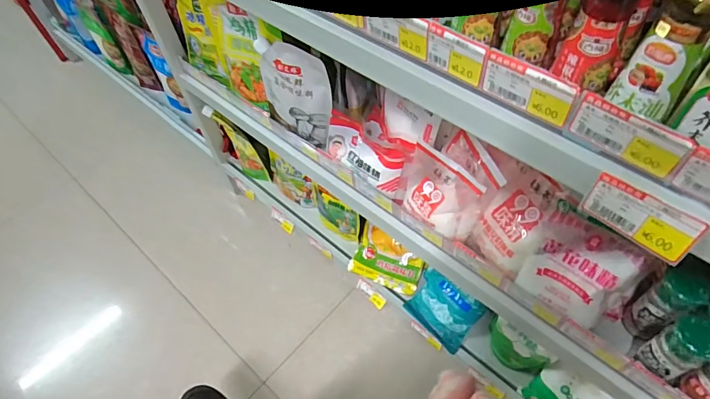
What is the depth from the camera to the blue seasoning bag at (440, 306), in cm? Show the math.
Opposite edges: (423, 271), (483, 315)
Actual span across the view: about 13.0 cm
Span in the image = sqrt((483 - 423)^2 + (315 - 271)^2) = 74 px
Focal length: about 440 px
Distance from the camera = focal length * actual span / span in the image = 440 * 13.0 / 74 = 77.3 cm
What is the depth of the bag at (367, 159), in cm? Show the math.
Opposite edges: (329, 129), (401, 176)
Actual span across the view: about 12.0 cm
Span in the image = sqrt((401 - 329)^2 + (176 - 129)^2) = 86 px
Distance from the camera = focal length * actual span / span in the image = 440 * 12.0 / 86 = 61.4 cm
